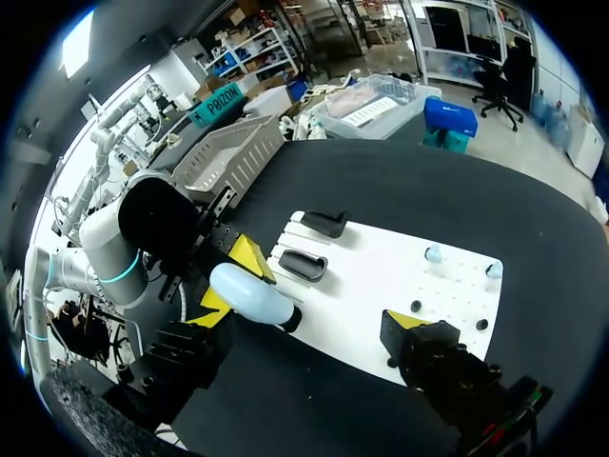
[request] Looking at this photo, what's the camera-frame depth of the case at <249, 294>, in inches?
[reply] About 4.0in
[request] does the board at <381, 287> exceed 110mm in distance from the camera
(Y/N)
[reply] Y
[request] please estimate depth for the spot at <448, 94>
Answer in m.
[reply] About 1.475m
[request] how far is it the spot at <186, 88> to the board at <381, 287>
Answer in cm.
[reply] About 507.8cm
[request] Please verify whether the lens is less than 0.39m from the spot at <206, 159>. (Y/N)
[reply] N
